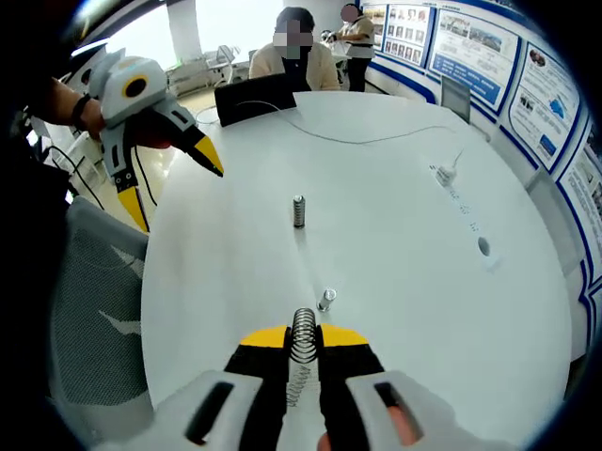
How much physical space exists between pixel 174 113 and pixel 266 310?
0.25 m

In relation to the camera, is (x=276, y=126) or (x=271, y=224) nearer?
(x=271, y=224)

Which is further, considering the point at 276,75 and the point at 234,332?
the point at 276,75

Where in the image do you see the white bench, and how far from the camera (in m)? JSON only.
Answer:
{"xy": [404, 311], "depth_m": 0.215}

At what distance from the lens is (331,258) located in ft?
0.84

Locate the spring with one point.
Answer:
(301,361)

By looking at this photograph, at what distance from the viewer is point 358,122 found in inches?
18.01

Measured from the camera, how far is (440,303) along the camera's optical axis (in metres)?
0.22

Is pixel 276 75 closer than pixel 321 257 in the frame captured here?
No

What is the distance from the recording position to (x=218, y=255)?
0.26 meters

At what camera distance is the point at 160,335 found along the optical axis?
188 millimetres

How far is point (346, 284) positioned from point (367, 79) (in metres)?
4.06

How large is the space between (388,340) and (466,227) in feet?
0.86

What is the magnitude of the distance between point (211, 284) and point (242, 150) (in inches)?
11.25

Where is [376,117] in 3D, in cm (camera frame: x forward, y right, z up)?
(48.3, 21.1, 33.7)

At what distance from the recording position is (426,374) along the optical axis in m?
0.17

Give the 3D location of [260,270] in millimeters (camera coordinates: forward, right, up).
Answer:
(246, -57, -48)

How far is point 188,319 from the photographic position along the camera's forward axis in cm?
20.5

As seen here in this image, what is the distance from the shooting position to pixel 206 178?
0.34 meters
